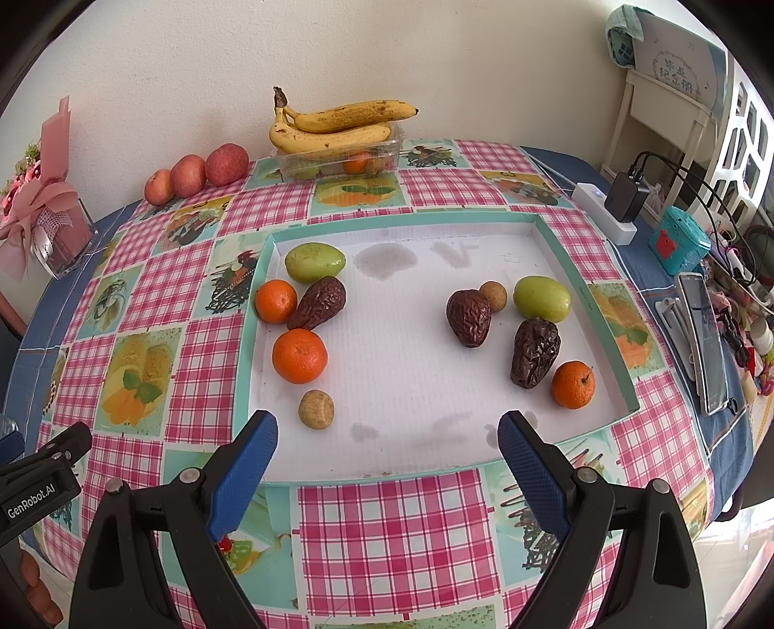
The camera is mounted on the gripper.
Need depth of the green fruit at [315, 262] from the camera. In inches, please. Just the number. 9.3
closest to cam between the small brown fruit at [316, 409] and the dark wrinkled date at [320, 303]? small brown fruit
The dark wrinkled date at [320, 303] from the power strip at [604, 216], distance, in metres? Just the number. 0.391
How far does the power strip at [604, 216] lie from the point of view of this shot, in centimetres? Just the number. 30.8
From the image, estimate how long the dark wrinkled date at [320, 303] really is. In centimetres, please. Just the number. 5.3
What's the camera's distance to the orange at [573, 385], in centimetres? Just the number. 17.6
